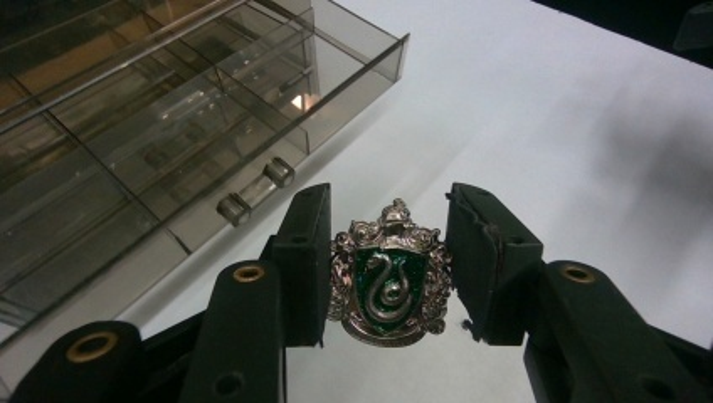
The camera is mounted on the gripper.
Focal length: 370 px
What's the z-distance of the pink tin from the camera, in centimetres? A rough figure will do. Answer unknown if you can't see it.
unknown
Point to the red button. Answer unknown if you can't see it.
unknown
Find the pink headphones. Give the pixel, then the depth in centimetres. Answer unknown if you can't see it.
unknown
